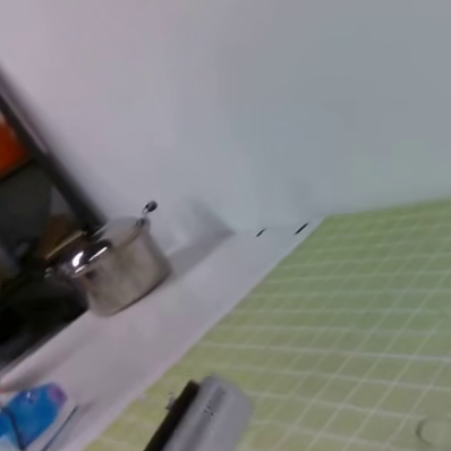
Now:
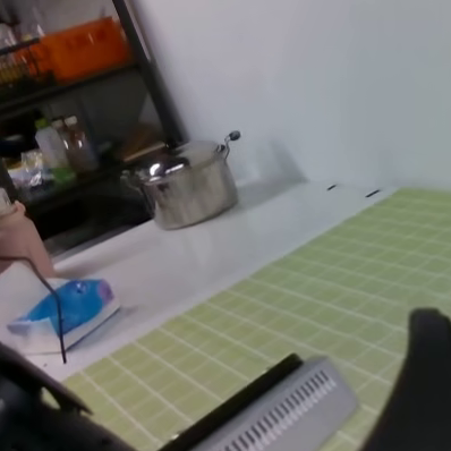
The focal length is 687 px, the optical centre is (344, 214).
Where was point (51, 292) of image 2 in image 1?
[1, 410]
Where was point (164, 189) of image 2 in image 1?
[93, 277]
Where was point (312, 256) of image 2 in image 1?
[256, 305]
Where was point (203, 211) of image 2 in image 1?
[137, 288]
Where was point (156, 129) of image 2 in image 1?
[70, 219]
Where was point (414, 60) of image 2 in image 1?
[306, 95]
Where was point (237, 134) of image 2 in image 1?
[153, 204]
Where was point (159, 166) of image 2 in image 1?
[81, 255]
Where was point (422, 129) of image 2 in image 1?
[330, 157]
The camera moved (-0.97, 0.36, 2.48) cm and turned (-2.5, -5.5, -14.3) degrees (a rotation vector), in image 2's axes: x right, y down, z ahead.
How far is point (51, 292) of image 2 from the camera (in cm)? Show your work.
Same point in image 1: (1, 410)
Lens distortion: too large to triangulate
Depth ~ 109.1 cm
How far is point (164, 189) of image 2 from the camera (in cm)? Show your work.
Same point in image 1: (93, 277)
Lens distortion: small
With the camera's turn undone = (93, 277) rotated by (2.5, 5.5, 14.3) degrees = (161, 192)
Shift in x = 161 - 164 = -3 px, too small to triangulate
Depth ~ 146.3 cm
